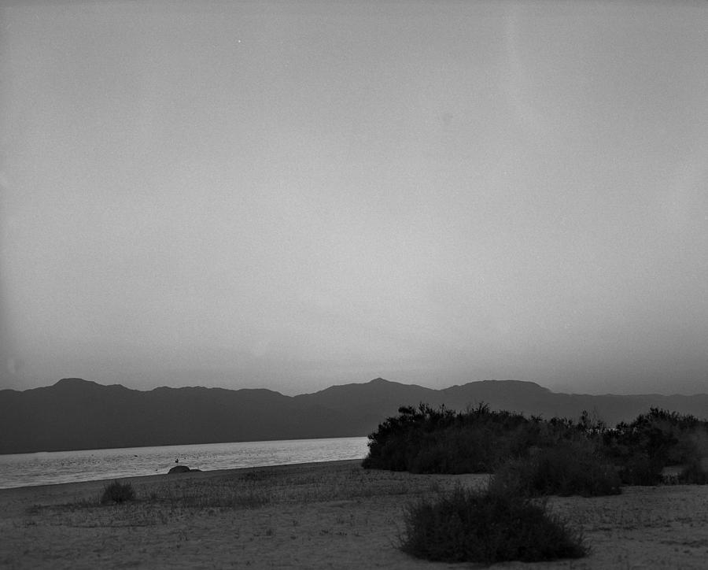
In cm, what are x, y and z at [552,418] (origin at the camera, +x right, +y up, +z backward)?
(920, -618, -3080)

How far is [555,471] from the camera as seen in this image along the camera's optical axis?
17.7 meters

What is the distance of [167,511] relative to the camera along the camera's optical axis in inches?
655

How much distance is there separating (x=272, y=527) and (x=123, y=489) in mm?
8598

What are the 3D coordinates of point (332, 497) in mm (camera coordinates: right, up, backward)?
(-607, -5949, -18656)

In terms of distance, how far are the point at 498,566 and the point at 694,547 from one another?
3358 mm

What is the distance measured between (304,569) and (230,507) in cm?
817

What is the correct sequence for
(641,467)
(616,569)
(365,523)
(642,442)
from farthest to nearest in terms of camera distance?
(642,442), (641,467), (365,523), (616,569)

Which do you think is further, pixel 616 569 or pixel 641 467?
pixel 641 467

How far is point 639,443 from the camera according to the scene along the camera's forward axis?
2569 centimetres

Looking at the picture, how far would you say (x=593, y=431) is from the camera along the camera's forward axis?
28109mm

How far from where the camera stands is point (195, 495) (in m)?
20.8

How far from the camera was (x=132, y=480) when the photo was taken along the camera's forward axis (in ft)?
101

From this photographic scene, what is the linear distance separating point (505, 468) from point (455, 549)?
8.08 m

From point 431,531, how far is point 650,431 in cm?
1982

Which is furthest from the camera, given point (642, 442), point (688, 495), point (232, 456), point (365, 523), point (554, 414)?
point (232, 456)

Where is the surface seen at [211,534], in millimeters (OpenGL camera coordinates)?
(-2738, -4775, -12750)

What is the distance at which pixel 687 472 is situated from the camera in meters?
20.7

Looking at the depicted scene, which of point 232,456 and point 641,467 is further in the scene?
point 232,456

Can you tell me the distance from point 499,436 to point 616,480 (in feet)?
37.7

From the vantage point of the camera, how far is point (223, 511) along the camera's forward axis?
1622 cm

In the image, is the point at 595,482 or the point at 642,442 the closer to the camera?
the point at 595,482

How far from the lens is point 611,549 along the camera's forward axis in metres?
10.3
